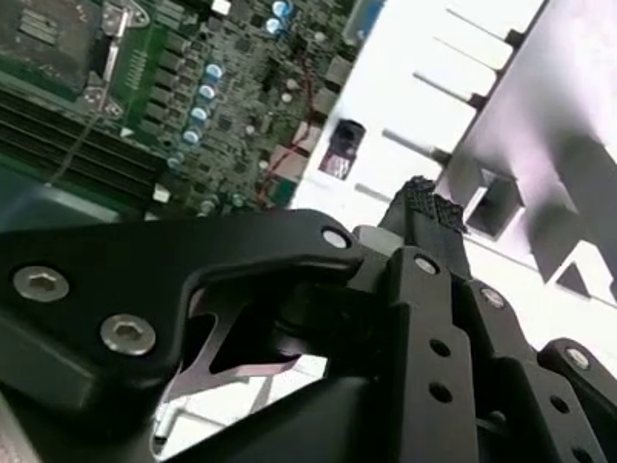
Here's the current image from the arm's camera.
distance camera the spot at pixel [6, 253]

The spot at pixel [6, 253] sits about 80 millimeters away.

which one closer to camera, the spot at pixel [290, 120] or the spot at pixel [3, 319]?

The spot at pixel [3, 319], it seems.

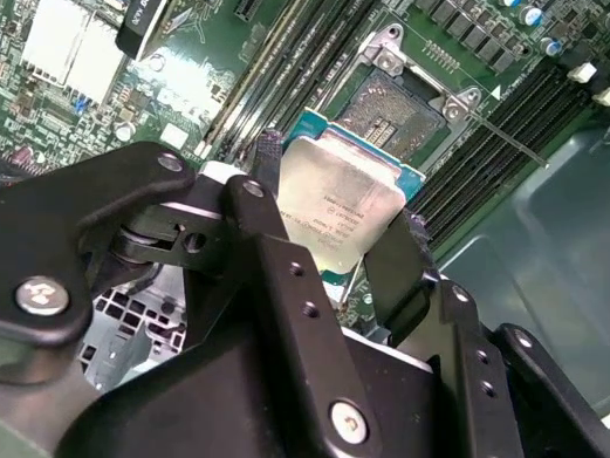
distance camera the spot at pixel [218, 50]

The spot at pixel [218, 50] sits about 241 millimeters away.

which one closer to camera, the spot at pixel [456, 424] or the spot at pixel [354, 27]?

The spot at pixel [456, 424], it seems.

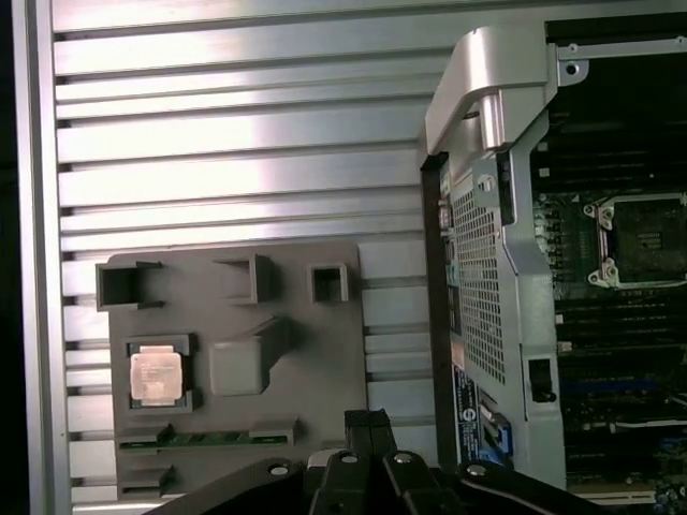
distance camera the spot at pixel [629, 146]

The spot at pixel [629, 146] sits about 341 millimeters away.

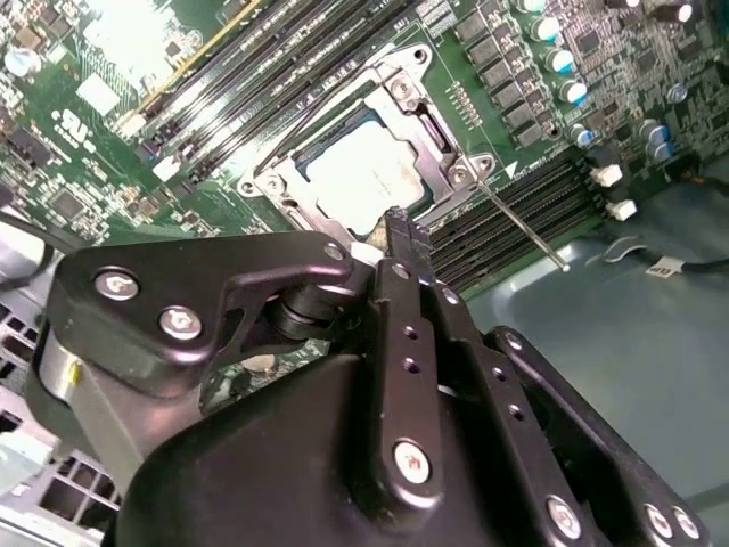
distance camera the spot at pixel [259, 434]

The spot at pixel [259, 434] sits about 64 millimeters away.

